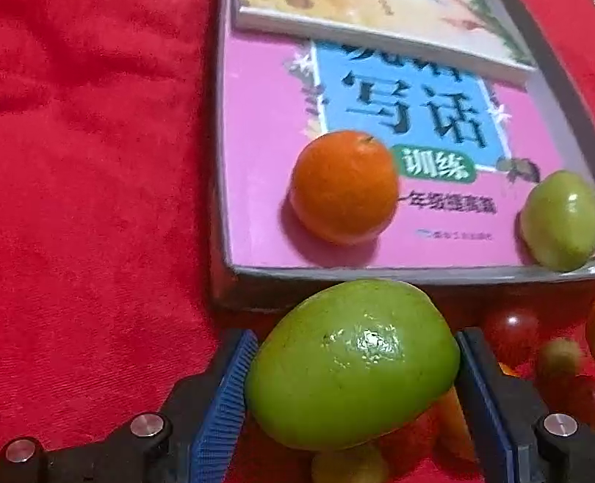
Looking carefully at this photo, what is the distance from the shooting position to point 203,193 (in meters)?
0.175

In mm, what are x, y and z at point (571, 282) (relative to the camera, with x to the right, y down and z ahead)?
(124, 20, 179)

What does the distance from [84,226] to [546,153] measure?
26.0 centimetres

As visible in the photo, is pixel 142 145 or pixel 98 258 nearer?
pixel 98 258

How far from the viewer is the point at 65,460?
73 millimetres

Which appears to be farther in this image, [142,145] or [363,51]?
[363,51]

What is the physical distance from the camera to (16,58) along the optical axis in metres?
0.176

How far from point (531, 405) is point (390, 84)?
0.633 feet

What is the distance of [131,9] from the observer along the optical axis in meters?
0.196

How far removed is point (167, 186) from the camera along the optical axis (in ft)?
0.563

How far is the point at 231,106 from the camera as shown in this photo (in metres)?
0.195

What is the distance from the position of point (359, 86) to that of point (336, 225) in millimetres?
101

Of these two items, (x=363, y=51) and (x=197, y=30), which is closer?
(x=197, y=30)

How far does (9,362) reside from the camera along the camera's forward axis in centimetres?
12.5

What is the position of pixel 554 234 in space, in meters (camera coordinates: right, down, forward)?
(0.118, -0.002, 0.185)

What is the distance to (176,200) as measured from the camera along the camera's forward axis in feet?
0.558

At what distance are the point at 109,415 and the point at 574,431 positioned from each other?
0.425 ft

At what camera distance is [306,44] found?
0.741ft

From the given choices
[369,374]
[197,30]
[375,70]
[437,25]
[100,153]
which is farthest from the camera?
[437,25]

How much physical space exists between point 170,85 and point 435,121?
0.449 feet

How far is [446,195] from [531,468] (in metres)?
0.159

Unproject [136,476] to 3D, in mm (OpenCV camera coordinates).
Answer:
(-28, 40, 67)

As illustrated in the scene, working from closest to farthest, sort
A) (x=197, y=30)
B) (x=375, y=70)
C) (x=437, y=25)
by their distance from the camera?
1. (x=197, y=30)
2. (x=375, y=70)
3. (x=437, y=25)
